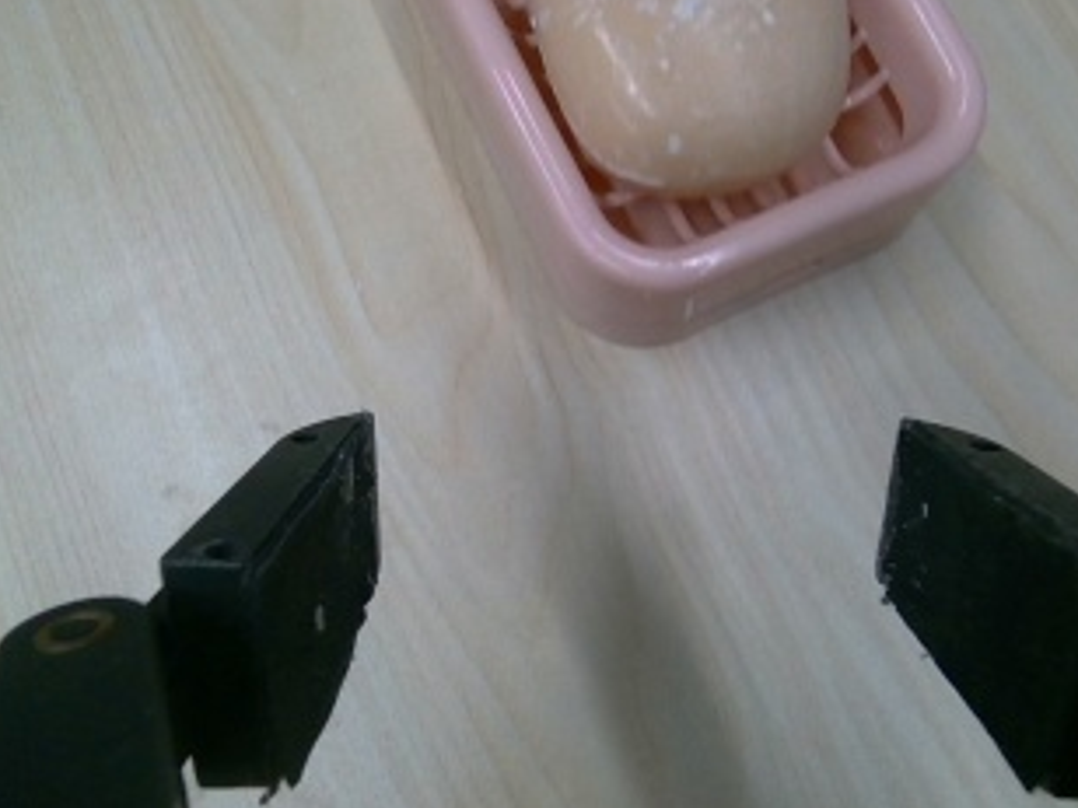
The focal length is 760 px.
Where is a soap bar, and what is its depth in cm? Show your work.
Position in the image: (698, 71)
Edge pixels: (554, 90), (845, 90)
Span in the image = 845 - 554 = 291 px
Actual span ~ 5.2 cm
Distance from the camera = focal length * actual span / span in the image = 760 * 5.2 / 291 = 13.6 cm
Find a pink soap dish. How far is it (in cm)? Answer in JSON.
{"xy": [663, 264], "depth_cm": 13.2}
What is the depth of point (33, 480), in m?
0.159
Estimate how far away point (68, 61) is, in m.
0.176
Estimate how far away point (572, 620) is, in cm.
15.4
